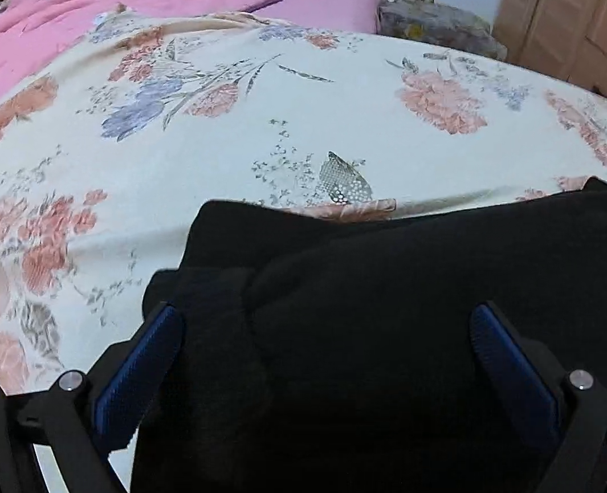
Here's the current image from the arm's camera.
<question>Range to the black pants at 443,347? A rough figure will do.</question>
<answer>105 millimetres</answer>
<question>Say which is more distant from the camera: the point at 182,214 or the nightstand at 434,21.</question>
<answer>the nightstand at 434,21</answer>
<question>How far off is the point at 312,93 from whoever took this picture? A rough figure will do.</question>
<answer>296 millimetres</answer>
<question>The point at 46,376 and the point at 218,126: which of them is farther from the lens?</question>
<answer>the point at 218,126</answer>
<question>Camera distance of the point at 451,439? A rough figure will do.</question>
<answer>88 millimetres</answer>
